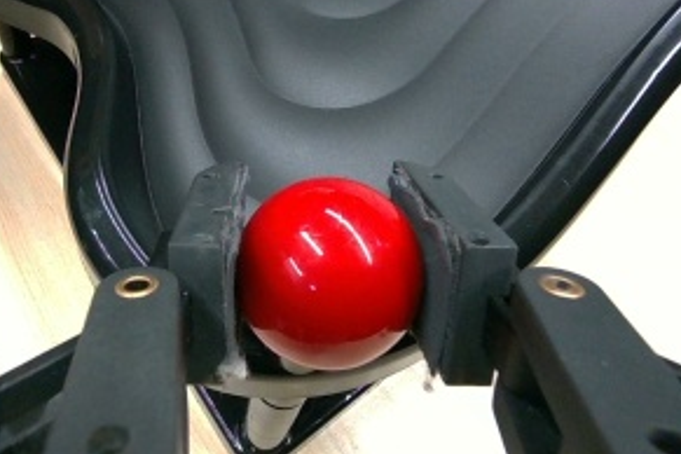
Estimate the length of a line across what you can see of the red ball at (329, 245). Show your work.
Actual size ~ 3.2 cm
Opposite edges: (329, 179), (329, 368)
Size in pixels = 368 - 179 = 189 px
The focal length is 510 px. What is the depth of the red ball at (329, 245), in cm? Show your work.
Depth = focal length * actual size / size in pixels = 510 * 3.2 / 189 = 8.6 cm
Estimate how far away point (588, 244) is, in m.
0.27
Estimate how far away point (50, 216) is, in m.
0.25
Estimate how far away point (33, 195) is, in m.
0.26
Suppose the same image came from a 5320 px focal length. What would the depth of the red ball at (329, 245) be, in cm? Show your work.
Depth = focal length * actual size / size in pixels = 5320 * 3.2 / 189 = 90.1 cm
